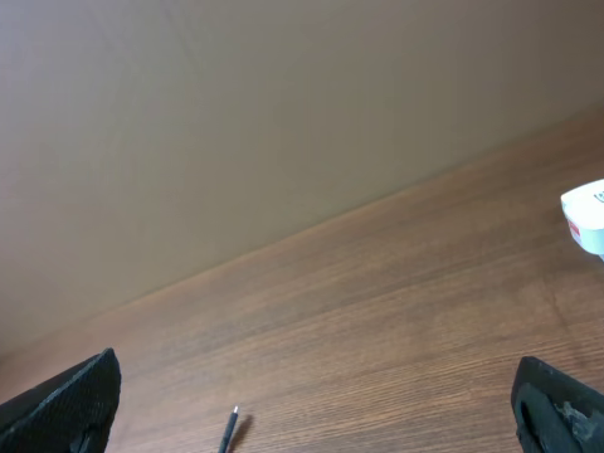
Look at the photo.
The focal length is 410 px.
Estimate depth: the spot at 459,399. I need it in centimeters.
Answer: around 27.8cm
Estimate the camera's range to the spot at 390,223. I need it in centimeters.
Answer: around 53.8cm
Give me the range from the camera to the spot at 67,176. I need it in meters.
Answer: around 0.679m
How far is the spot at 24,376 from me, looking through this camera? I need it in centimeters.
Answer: around 73.5cm
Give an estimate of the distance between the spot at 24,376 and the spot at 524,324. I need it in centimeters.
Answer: around 81.2cm
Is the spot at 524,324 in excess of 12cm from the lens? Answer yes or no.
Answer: yes
